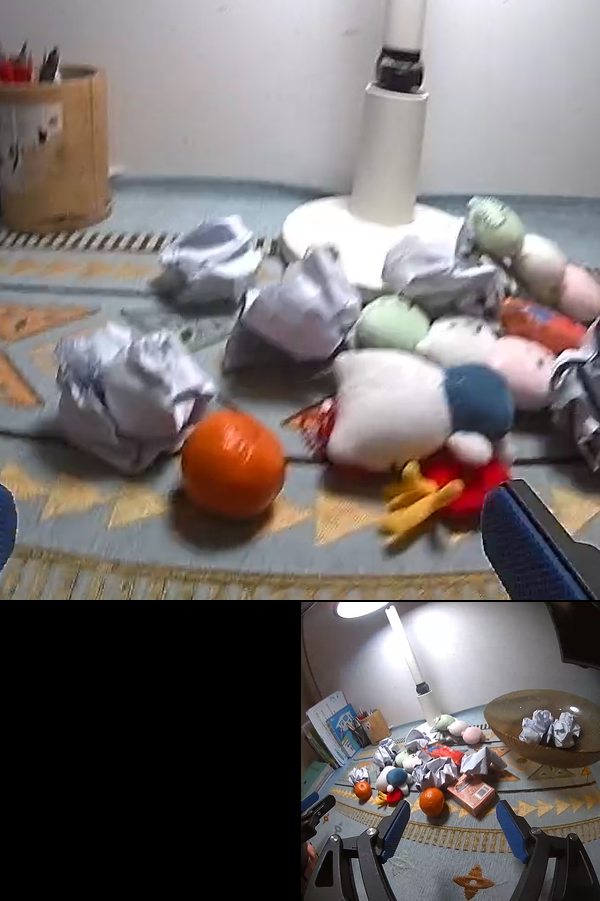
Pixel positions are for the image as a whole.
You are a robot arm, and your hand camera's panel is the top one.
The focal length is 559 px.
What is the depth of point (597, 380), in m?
0.207
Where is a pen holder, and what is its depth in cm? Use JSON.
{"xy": [52, 151], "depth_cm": 37.7}
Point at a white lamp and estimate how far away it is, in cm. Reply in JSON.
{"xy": [396, 142], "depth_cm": 37.0}
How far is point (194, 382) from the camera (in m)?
0.231
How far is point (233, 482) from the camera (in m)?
0.189
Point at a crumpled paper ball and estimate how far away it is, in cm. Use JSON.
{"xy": [132, 392], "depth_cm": 20.9}
